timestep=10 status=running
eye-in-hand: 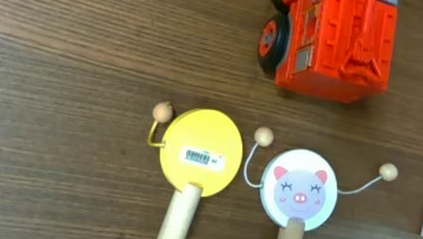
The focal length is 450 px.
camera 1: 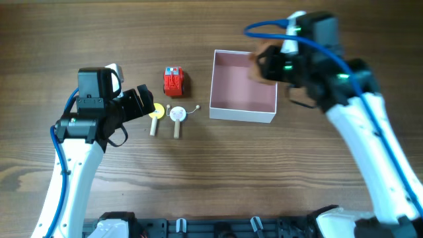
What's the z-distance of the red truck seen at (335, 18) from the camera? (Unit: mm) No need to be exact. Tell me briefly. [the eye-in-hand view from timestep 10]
Somewhere near 223 mm.
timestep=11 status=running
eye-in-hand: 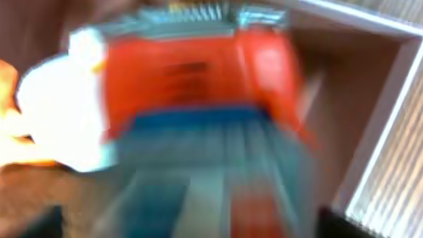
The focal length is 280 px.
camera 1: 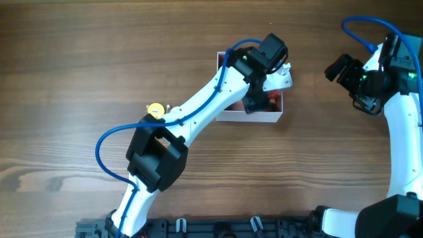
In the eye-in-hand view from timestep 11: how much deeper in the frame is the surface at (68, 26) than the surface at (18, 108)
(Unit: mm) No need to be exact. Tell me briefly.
About 60 mm.
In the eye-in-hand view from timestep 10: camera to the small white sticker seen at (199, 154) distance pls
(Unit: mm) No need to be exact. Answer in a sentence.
It's 252 mm away.
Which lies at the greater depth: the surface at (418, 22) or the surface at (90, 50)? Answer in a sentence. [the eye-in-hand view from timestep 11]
The surface at (418, 22) sits farther back.
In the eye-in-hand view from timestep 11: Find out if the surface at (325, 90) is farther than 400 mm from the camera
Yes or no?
No
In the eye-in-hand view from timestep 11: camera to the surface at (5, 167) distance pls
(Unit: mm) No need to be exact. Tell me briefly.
About 151 mm from the camera.
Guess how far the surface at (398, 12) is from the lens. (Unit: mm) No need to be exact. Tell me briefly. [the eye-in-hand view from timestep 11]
Roughly 176 mm.
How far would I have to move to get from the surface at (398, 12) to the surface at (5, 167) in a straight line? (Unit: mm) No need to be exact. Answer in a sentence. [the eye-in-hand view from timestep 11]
The distance is about 252 mm.
